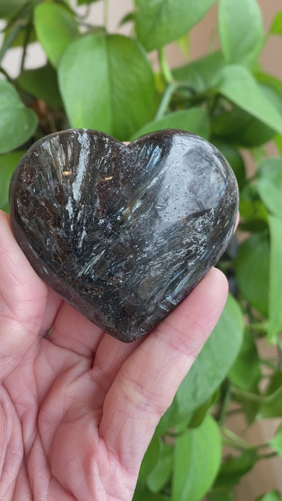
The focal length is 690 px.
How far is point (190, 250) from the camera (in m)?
0.259
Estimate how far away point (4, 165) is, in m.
0.305
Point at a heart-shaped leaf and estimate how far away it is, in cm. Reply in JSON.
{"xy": [108, 85], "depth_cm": 32.0}
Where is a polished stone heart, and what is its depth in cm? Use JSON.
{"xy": [124, 221], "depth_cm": 25.5}
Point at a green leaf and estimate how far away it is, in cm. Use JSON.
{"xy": [213, 360], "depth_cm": 29.8}
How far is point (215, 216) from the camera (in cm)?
25.8
